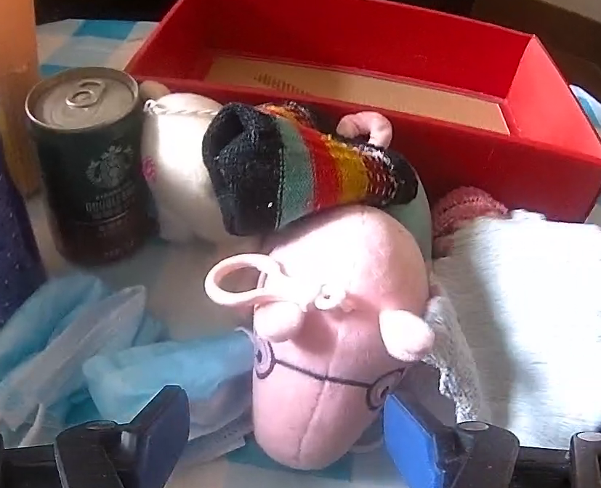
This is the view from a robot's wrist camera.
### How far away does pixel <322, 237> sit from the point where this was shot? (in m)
0.197 m

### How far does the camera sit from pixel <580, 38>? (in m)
1.181 m

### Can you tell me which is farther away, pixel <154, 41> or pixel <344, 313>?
Pixel <154, 41>

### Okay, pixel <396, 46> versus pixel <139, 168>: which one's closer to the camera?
Pixel <139, 168>

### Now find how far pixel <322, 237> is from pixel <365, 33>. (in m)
0.291 m

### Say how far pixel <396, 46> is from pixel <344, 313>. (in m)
0.319 m

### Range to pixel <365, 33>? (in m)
0.427 m

